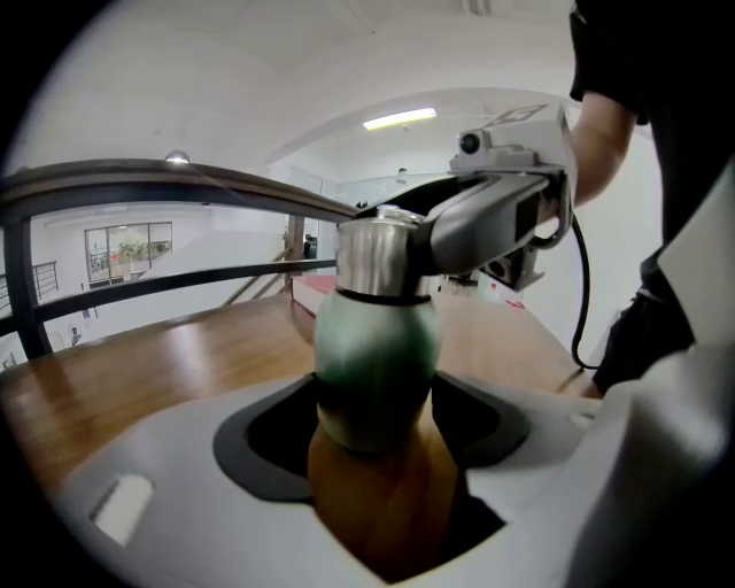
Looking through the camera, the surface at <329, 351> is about 9.2cm away.
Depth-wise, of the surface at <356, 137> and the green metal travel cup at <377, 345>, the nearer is the green metal travel cup at <377, 345>.
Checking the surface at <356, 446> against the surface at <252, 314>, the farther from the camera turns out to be the surface at <252, 314>.
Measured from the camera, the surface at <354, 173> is 340.8cm away.
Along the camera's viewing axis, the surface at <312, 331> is 23.9cm out.
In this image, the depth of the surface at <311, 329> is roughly 24.4cm.
